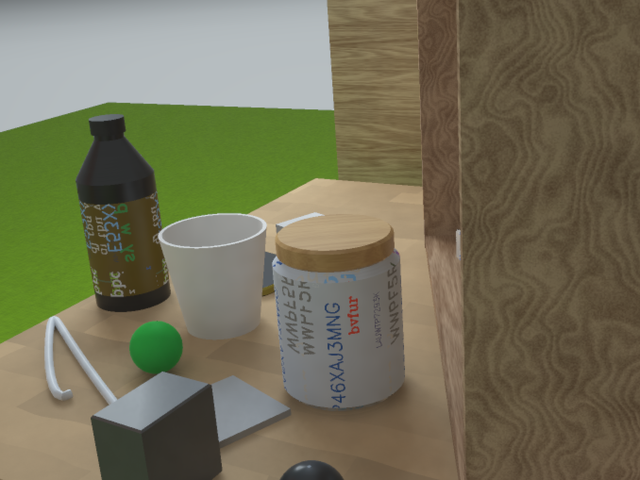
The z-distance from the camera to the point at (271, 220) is 101 centimeters.
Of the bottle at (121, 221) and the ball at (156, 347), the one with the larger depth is the bottle.
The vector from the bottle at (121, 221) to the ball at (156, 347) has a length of 16 centimeters.
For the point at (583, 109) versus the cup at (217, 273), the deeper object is the cup at (217, 273).
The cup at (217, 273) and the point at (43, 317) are 230 centimeters apart.
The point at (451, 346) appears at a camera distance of 65 centimeters.
